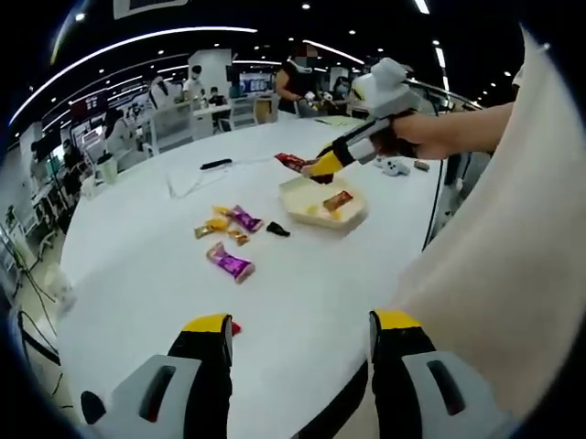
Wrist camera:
The red packet @ <293, 162> sits 293 mm from the camera.
The container @ <307, 195> sits 490 mm from the camera.
The round white table @ <146, 274> sits 279 mm from the camera.
The spot at pixel <402, 171> sits 663 mm from the camera.
The spot at pixel <396, 287> sits 291 mm from the camera.
